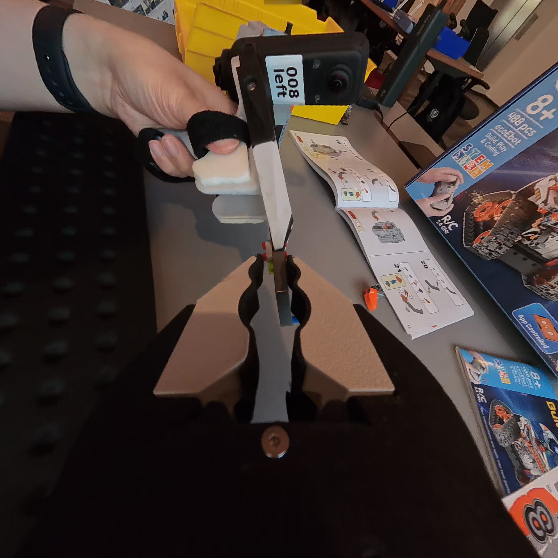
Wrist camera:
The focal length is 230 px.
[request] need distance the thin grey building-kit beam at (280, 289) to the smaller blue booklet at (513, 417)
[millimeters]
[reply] 279
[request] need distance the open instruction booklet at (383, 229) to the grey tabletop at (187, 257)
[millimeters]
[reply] 250
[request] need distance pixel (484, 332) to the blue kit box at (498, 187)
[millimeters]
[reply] 182
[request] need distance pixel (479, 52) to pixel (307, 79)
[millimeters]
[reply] 3324
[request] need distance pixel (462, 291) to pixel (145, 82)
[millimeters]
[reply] 401
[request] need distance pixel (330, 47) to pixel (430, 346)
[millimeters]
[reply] 284
